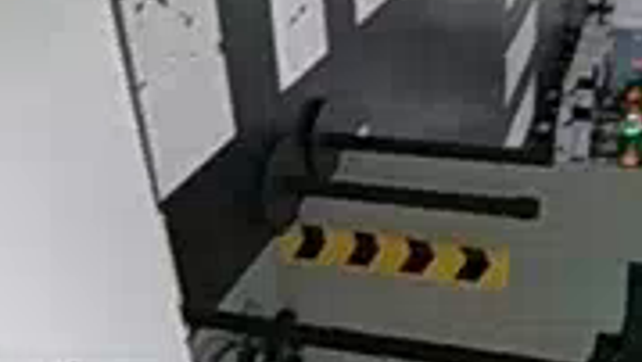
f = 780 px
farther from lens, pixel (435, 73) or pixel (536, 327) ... pixel (435, 73)
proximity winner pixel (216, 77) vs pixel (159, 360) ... pixel (159, 360)
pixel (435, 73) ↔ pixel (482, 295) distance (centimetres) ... 222
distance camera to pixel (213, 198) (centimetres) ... 233
